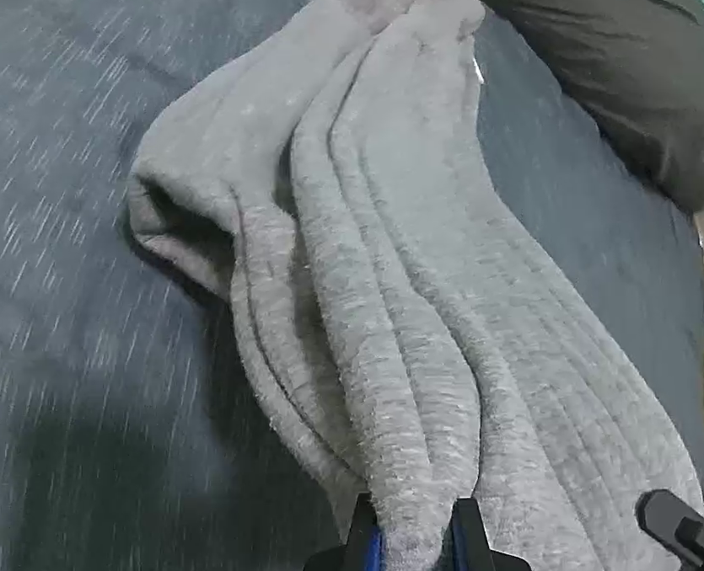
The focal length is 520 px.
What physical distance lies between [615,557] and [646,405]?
0.184ft

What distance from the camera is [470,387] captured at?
13.5cm

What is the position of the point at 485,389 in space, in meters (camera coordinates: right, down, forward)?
(0.037, 0.029, 0.138)

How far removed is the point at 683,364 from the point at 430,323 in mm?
705

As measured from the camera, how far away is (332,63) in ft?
0.870

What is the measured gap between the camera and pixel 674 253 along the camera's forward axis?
0.731m

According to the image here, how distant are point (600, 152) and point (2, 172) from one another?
682 mm

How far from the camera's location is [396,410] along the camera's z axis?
120mm

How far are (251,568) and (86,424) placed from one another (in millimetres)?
95

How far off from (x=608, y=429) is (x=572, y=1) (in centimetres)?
56.5

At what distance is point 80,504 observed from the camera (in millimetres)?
162

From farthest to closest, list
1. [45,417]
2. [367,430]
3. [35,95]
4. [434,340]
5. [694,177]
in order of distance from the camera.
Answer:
[694,177] > [35,95] > [45,417] > [434,340] > [367,430]

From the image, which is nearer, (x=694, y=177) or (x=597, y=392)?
(x=597, y=392)

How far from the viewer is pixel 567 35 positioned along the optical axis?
1.830 ft

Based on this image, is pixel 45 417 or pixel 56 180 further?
pixel 56 180

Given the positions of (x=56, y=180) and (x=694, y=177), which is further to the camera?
(x=694, y=177)

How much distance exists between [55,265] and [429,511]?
0.549ft

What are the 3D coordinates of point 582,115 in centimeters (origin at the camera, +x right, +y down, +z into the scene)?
(30.3, -24.3, 63.1)

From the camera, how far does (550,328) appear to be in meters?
0.180

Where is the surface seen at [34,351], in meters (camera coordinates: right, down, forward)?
(-0.121, 0.020, 0.168)

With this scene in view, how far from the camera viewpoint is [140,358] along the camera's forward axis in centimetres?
19.8

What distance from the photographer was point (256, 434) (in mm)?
222

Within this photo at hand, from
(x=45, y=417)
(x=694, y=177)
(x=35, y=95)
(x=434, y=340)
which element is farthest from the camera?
(x=694, y=177)
